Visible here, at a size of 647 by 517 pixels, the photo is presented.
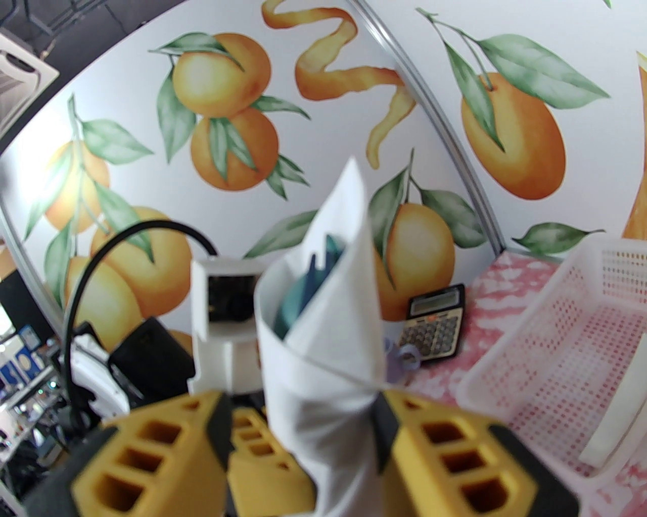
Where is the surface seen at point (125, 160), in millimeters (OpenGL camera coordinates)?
(-380, 176, -627)

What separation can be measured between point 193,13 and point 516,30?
0.670 m

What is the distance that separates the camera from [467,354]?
1.731 ft

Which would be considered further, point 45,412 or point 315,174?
point 45,412

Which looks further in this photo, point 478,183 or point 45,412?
point 45,412

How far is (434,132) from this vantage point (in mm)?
730

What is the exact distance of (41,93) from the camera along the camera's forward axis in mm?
1765

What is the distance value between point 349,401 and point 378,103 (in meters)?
0.727

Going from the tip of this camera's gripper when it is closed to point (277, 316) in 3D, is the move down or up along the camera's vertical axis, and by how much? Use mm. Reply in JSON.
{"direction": "up", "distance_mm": 23}

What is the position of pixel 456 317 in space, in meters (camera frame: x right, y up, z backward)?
(0.302, -0.147, -0.607)

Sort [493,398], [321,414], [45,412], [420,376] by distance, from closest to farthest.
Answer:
[321,414]
[493,398]
[420,376]
[45,412]

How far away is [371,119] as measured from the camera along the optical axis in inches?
27.70

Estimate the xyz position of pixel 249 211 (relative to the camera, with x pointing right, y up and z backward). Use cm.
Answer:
(-11.1, 6.6, -68.9)

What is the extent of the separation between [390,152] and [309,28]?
34.7 cm

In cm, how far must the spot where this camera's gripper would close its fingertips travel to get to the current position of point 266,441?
4.9

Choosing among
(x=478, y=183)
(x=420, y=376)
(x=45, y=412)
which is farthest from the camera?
(x=45, y=412)

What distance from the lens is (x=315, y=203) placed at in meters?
0.708

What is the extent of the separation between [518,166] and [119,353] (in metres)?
0.720

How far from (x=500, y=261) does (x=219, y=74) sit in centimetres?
76.8

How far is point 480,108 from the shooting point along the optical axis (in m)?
0.574

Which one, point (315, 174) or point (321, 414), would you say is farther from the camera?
point (315, 174)

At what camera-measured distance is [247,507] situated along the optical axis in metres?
0.098

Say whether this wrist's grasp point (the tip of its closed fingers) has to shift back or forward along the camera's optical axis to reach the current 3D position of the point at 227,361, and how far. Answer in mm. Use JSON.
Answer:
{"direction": "forward", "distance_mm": 89}

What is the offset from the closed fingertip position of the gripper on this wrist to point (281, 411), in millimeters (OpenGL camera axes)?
(-9, -6, -10)

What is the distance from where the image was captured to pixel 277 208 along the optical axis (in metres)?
0.697

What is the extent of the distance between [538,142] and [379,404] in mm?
614

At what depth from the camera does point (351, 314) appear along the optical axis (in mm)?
89
